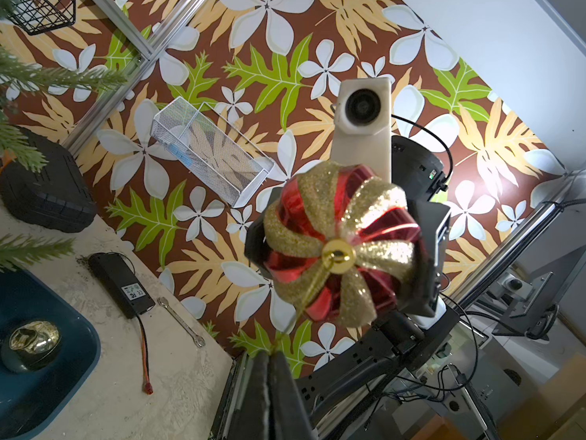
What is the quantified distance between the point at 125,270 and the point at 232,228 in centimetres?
28.3

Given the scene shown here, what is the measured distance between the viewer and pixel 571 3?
30.29 inches

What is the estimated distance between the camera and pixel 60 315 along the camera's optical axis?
1.069ft

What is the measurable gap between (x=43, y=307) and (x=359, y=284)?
421 mm

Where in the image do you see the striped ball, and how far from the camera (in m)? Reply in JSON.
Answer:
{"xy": [341, 245], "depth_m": 0.101}

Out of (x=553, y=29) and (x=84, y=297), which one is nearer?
(x=84, y=297)

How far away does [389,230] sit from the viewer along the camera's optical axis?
11.2 cm

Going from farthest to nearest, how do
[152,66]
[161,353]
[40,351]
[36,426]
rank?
1. [152,66]
2. [161,353]
3. [40,351]
4. [36,426]

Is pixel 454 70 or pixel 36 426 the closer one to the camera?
pixel 36 426

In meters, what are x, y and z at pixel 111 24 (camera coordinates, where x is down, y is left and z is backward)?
(-0.419, 0.417, -0.565)

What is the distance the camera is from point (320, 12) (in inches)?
28.05

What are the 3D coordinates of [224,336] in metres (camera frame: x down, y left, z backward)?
(0.314, 0.200, -0.752)

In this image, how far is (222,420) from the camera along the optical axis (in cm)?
50.0

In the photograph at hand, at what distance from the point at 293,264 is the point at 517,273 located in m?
0.856

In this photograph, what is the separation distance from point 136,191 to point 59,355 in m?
0.495

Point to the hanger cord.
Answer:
[306,298]

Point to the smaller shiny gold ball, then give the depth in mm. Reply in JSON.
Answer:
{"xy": [30, 345], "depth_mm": 280}

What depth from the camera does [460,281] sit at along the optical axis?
0.757 meters

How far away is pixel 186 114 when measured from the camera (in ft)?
2.236

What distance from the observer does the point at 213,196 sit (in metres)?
0.731
